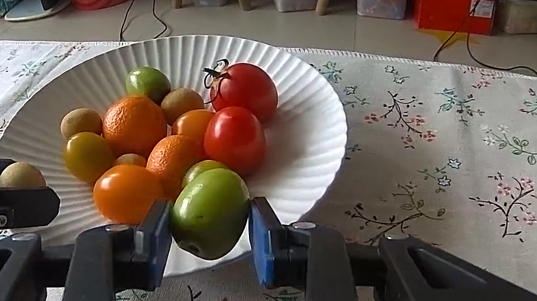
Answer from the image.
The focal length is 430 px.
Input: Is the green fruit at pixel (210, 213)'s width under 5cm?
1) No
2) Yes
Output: 2
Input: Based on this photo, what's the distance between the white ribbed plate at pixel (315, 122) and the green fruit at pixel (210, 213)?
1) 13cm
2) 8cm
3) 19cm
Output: 1
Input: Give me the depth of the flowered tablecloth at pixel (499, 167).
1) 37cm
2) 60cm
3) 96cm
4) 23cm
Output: 4
